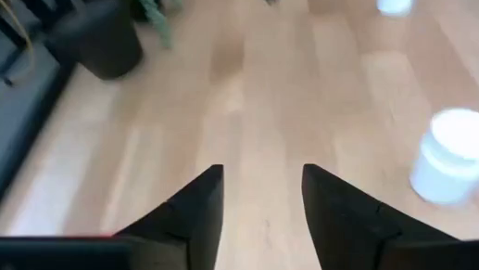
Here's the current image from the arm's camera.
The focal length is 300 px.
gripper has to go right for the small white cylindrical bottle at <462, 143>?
yes
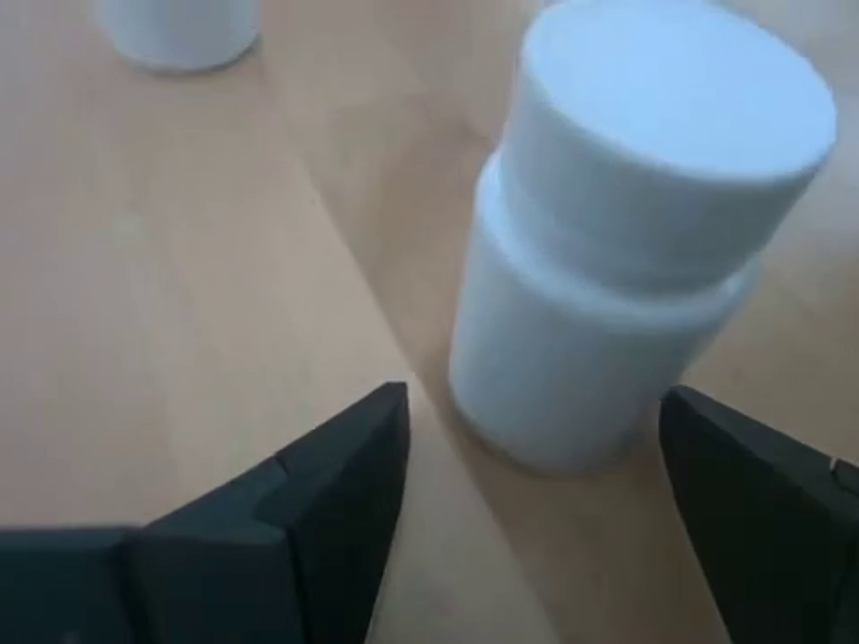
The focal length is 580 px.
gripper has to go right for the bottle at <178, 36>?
no
